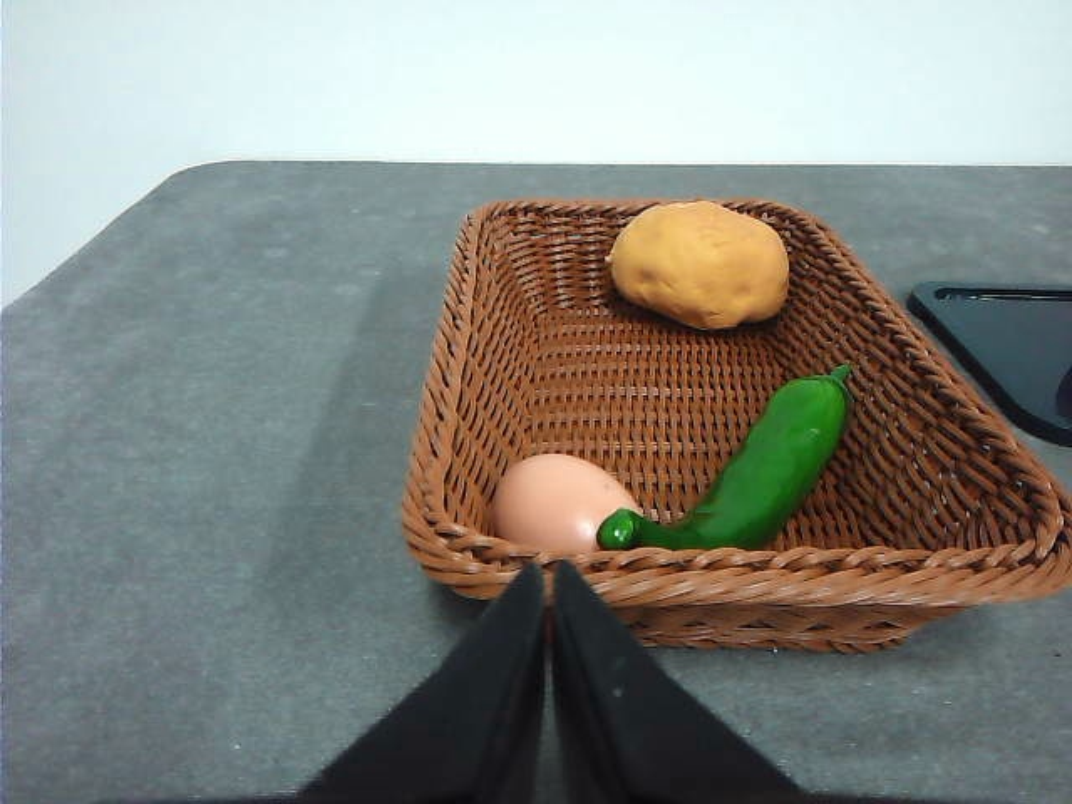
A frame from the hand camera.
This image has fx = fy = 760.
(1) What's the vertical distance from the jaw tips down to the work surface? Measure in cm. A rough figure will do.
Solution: 11 cm.
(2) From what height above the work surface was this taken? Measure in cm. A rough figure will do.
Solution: 21 cm.
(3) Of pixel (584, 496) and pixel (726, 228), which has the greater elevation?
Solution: Pixel (726, 228).
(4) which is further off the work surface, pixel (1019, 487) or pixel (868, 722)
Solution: Pixel (1019, 487).
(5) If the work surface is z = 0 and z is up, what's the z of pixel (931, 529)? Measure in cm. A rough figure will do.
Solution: 3 cm.
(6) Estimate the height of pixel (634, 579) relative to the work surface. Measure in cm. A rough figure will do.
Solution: 6 cm.
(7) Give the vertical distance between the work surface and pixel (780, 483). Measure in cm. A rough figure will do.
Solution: 4 cm.
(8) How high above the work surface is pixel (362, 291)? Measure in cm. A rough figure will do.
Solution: 0 cm.
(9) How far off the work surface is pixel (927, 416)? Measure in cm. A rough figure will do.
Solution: 5 cm.
